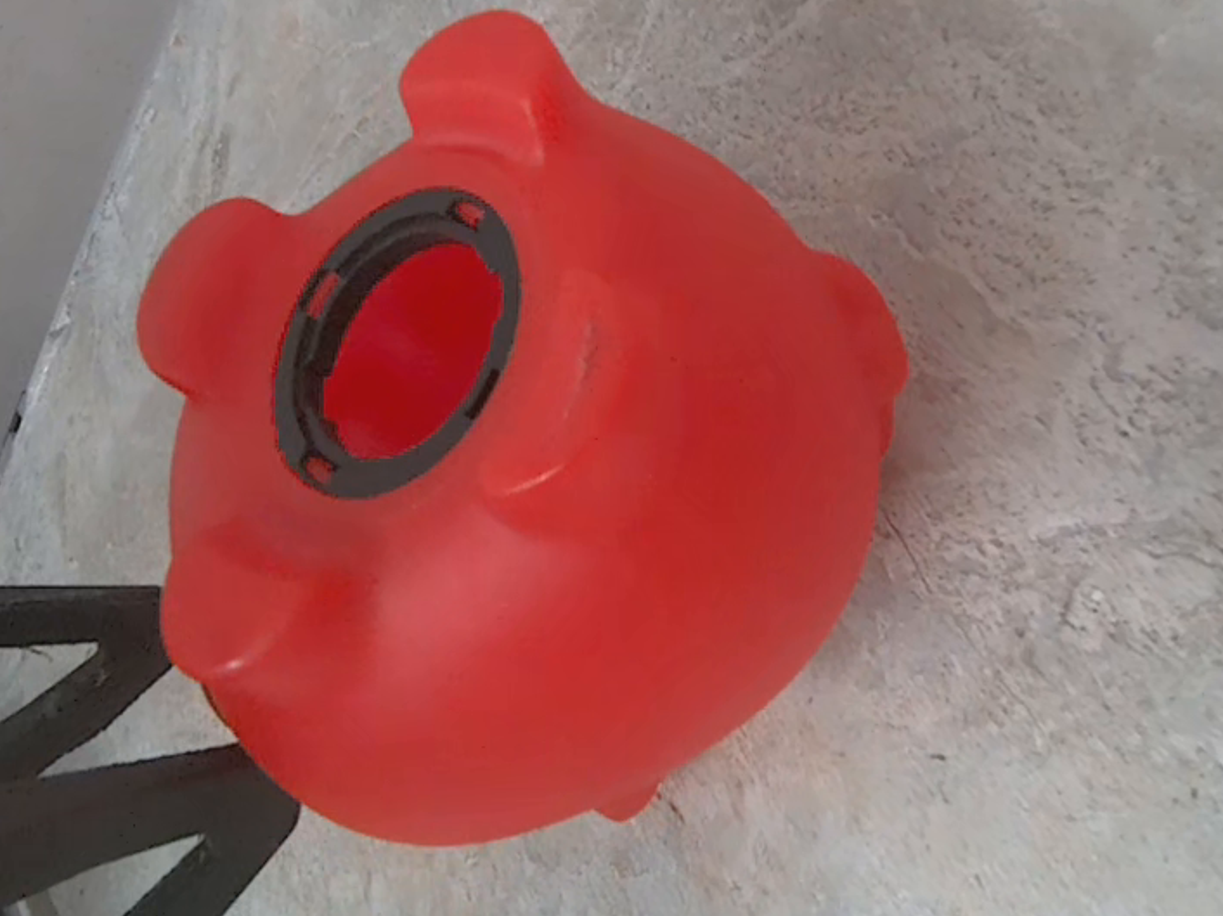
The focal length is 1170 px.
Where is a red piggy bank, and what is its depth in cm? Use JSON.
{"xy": [543, 388], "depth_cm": 12.9}
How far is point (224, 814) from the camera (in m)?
0.20
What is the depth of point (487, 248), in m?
0.15
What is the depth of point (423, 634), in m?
0.14
